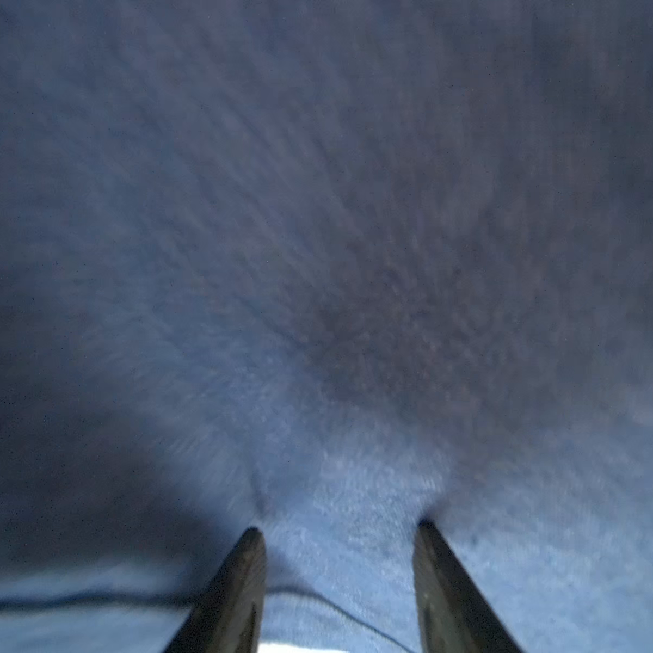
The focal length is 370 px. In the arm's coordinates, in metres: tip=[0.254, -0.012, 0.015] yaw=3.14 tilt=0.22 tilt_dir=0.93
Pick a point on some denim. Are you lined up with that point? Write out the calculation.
Denim: pixel (320, 273)
Where the gripper would land: (339, 538)
Gap right in the picture ≈ -0.002 m
Gap up in the picture ≈ 0.073 m
Picture right, in the arm's axes = (cos(yaw), sin(yaw)) = (cos(3.14), sin(3.14)) = (-1.000, 0.002)
Picture up, in the arm's axes = (-sin(yaw), cos(yaw)) = (-0.002, -1.000)
Move = gap right · picture right + gap up · picture up = -0.002 · (-1.000, 0.002) + 0.073 · (-0.002, -1.000) = (0.002, -0.073) m
New position = tip + move = (0.254, -0.012) + (0.002, -0.073) = (0.256, -0.085) m
Distance to move = √(0.002² + (-0.073)²) = 0.073 m
Lined up (within 0.02 m)? 0.073 ≥ 0.02, so no
